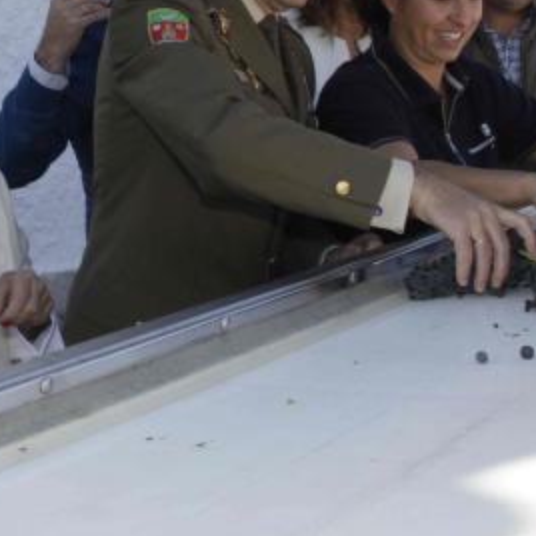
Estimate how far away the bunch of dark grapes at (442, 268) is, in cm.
210.0
